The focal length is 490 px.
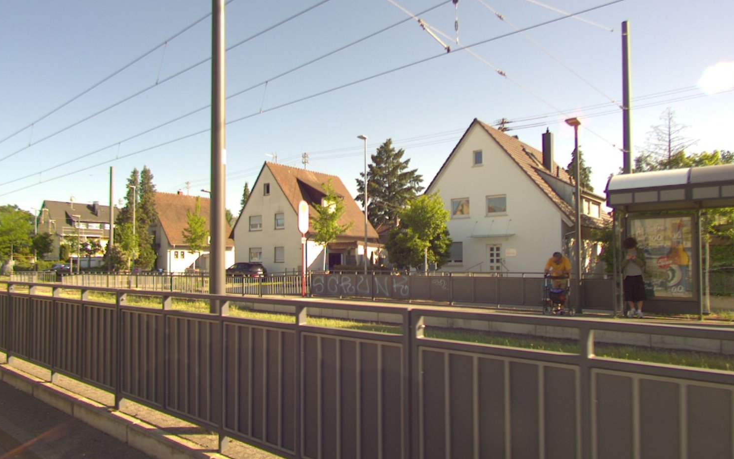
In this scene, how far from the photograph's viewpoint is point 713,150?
64.5 ft

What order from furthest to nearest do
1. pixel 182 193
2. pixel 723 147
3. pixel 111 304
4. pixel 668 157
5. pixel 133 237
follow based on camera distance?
pixel 182 193 > pixel 133 237 > pixel 668 157 > pixel 723 147 > pixel 111 304

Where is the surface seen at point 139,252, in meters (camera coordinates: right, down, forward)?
(-23.21, 2.21, 48.59)

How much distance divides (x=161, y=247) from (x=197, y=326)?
4394cm

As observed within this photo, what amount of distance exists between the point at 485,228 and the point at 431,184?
4452mm

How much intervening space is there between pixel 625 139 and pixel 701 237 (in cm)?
1047

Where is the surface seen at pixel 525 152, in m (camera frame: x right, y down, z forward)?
(10.16, -4.80, 33.08)

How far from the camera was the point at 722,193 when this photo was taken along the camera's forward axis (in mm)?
9590

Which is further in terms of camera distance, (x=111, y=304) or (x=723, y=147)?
(x=723, y=147)

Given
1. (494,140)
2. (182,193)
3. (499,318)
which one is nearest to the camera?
(499,318)

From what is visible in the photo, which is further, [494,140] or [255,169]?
[255,169]

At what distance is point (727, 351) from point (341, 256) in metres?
29.6

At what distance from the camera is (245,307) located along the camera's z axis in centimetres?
1583

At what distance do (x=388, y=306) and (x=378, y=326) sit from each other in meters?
1.93

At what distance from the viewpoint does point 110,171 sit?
47255mm

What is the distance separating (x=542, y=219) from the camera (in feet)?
90.6

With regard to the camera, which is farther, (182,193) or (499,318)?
(182,193)

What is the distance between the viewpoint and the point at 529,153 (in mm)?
33049

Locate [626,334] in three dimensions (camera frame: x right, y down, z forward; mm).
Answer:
(4744, 1892, 9431)

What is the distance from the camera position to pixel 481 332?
1017 centimetres

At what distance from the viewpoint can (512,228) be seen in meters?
28.6

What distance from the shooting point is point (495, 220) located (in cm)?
2921

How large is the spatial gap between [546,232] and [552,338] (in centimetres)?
1865
